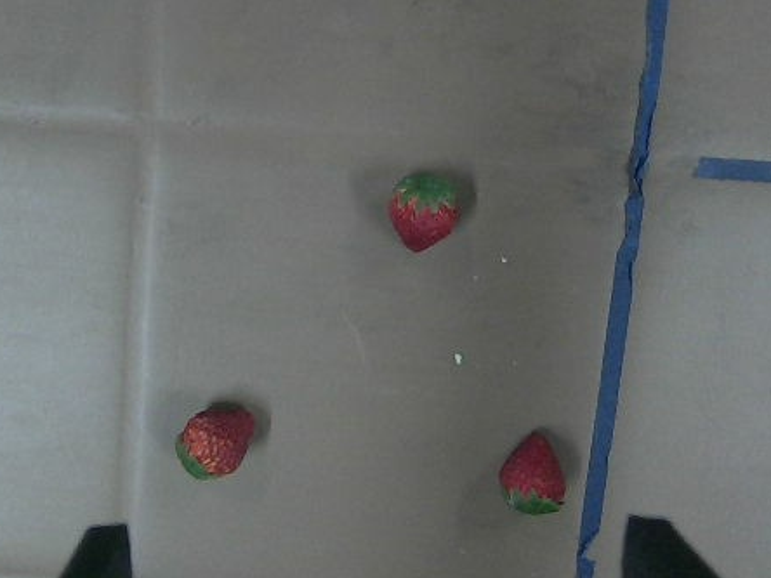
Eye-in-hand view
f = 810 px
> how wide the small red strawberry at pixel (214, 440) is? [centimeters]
Roughly 2.9 cm.
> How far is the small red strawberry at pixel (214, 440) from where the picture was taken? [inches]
Roughly 14.3 in.
